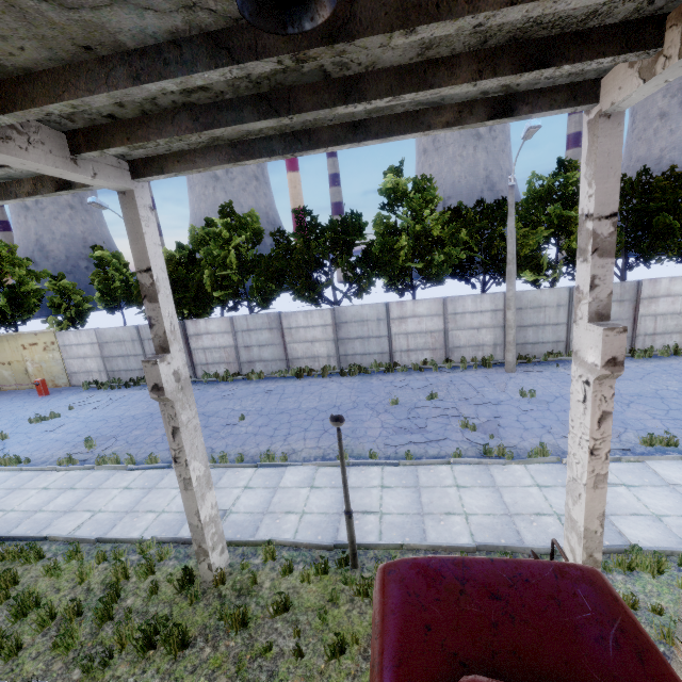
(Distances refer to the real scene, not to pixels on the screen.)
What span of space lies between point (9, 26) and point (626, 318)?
22132 millimetres

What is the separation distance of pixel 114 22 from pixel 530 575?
5.39m

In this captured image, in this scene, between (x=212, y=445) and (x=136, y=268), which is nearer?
(x=136, y=268)

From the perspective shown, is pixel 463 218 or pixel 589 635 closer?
pixel 589 635

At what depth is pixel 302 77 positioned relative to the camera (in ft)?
12.1

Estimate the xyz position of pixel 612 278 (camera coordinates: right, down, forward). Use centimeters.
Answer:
(382, -88, 480)

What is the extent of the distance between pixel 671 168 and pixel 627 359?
11.0 metres

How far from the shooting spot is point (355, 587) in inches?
259

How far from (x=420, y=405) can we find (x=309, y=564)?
8.18 meters

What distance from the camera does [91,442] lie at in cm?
1338

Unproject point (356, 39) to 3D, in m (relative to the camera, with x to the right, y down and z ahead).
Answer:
(0.13, -2.48, 2.81)

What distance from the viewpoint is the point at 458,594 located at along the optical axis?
2426 mm

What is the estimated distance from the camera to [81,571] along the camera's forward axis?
23.9 feet

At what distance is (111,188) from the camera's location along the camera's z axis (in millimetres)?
5250

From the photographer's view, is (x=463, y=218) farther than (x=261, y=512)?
Yes

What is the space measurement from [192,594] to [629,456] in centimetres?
1120

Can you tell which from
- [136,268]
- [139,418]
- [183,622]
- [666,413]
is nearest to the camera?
[136,268]

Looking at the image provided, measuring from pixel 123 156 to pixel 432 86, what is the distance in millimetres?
4539

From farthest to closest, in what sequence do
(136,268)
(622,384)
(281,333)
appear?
1. (281,333)
2. (622,384)
3. (136,268)

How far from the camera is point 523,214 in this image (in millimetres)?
19844

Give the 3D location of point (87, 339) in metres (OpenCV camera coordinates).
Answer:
(-16.05, -0.10, 21.62)

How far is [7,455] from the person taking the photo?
12.9 meters

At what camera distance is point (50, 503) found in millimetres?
10297
